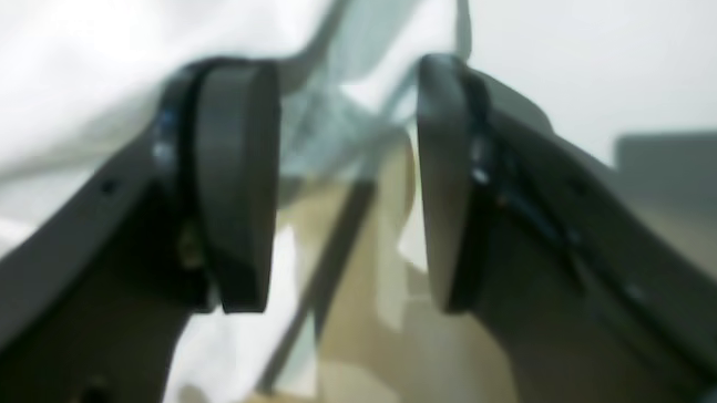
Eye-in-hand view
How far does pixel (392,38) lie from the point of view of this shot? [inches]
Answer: 4.1in
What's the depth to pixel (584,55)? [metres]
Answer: 0.097m
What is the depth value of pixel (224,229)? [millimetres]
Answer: 88mm
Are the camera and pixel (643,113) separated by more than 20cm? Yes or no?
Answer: no
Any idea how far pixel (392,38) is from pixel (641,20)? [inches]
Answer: 1.6in
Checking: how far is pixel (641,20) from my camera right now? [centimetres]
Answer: 9.2cm
